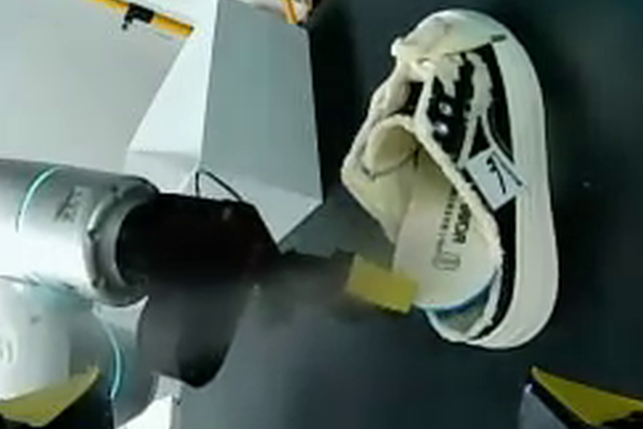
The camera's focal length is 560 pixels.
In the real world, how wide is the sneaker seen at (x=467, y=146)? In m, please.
I'd say 0.13 meters.
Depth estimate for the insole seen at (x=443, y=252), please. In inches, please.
Roughly 13 inches.
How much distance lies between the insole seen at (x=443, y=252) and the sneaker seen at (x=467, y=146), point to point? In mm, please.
Best guess: 64 millimeters.
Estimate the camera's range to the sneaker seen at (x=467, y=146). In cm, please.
Somewhere near 32 centimeters.
